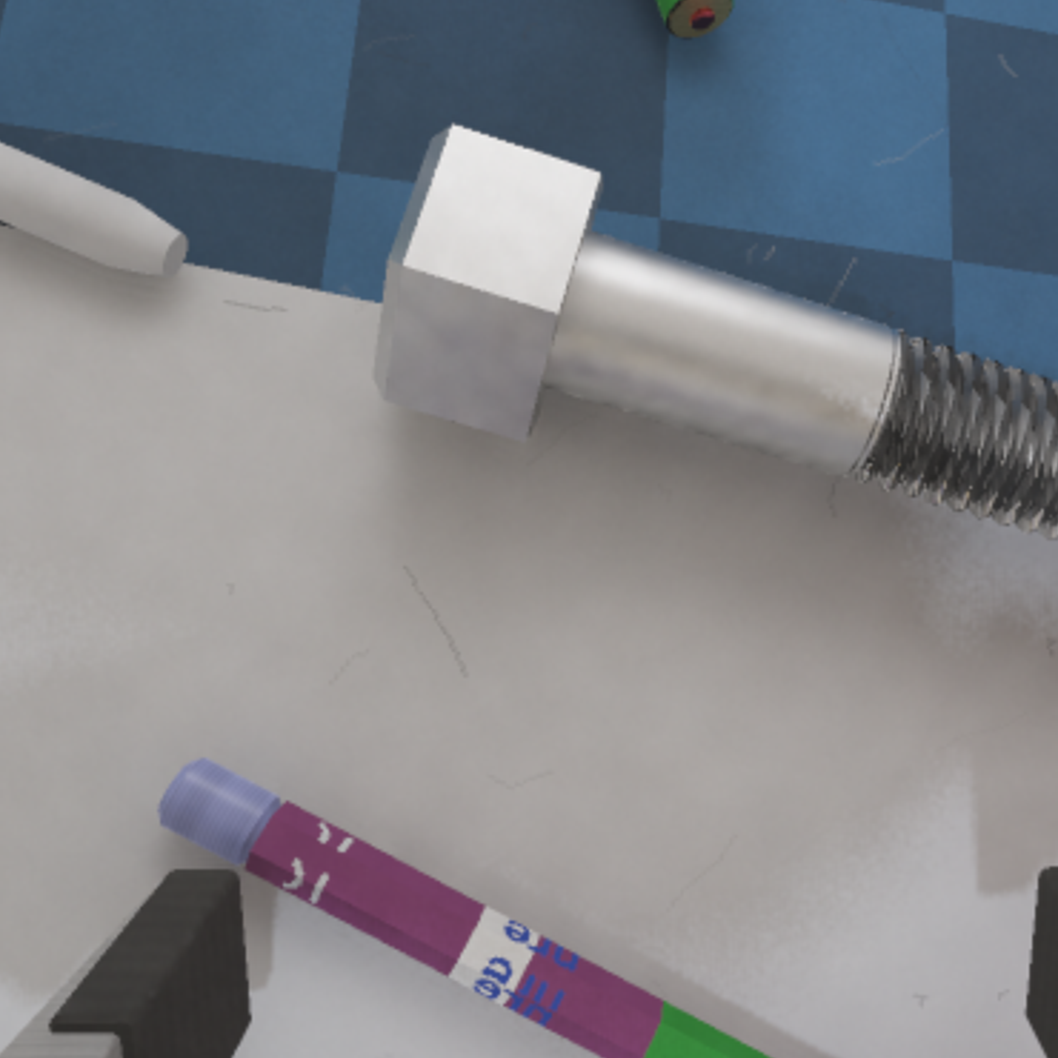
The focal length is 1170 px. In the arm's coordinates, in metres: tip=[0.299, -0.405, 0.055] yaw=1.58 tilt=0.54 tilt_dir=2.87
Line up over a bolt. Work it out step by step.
Bolt: pixel (796, 378)
Going straight down, the gripper lands at: (622, 939)
Error right in the image ~ 0.017 m
Error up in the image ~ 0.063 m
Image right, in the arm's axes = (cos(yaw), sin(yaw)) = (cos(1.58), sin(1.58)) = (-0.009, 1.000)
Image up, in the arm's axes = (-sin(yaw), cos(yaw)) = (-1.000, -0.009)
Move = error right * image right + error up * image up = 0.017 * (-0.009, 1.000) + 0.063 * (-1.000, -0.009) = (-0.063, 0.016) m
Goal = tip + move = (0.299, -0.405) + (-0.063, 0.016) = (0.236, -0.389) m
Distance to move = sqrt((-0.063)**2 + 0.016**2) = 0.065 m
Already lined up (within 0.02 m)? 0.065 >= 0.02, so no
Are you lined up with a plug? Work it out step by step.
Plug: pixel (12, 187)
Going straight down, the gripper lands at: (622, 939)
Error right in the image ~ -0.075 m
Error up in the image ~ 0.087 m
Image right, in the arm's axes = (cos(yaw), sin(yaw)) = (cos(1.58), sin(1.58)) = (-0.009, 1.000)
Image up, in the arm's axes = (-sin(yaw), cos(yaw)) = (-1.000, -0.009)
Move = error right * image right + error up * image up = -0.075 * (-0.009, 1.000) + 0.087 * (-1.000, -0.009) = (-0.086, -0.076) m
Goal = tip + move = (0.299, -0.405) + (-0.086, -0.076) = (0.213, -0.481) m
Distance to move = sqrt((-0.086)**2 + (-0.076)**2) = 0.115 m
Lined up (within 0.02 m)? 0.115 >= 0.02, so no
